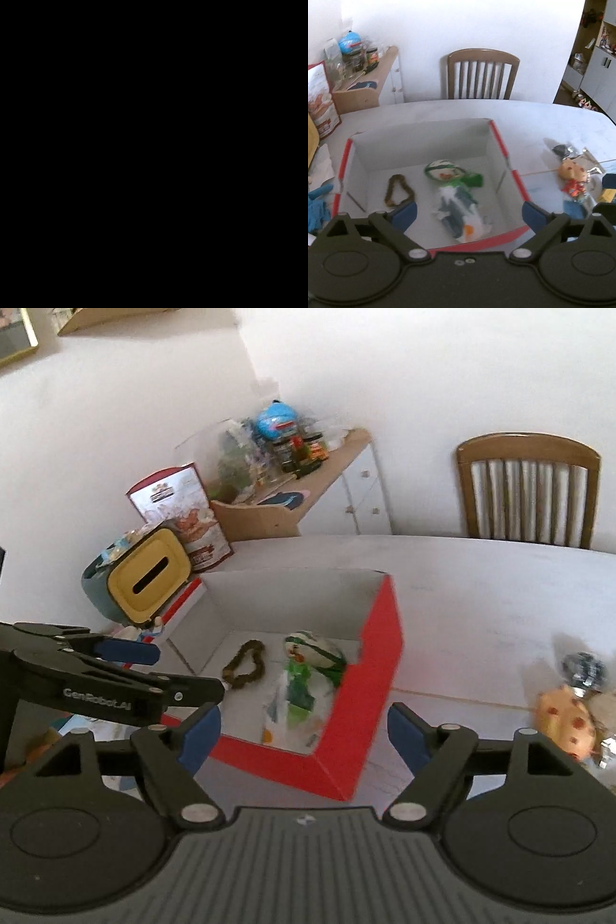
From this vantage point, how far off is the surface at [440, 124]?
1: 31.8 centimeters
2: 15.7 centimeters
1

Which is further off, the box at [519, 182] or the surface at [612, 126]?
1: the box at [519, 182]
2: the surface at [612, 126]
2

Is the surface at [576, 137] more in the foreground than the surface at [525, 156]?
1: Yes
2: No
2

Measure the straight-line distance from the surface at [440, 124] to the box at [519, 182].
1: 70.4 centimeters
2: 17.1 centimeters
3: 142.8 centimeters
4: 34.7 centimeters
2

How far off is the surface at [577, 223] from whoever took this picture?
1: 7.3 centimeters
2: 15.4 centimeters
1

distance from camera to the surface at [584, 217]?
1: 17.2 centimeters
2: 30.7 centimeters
2

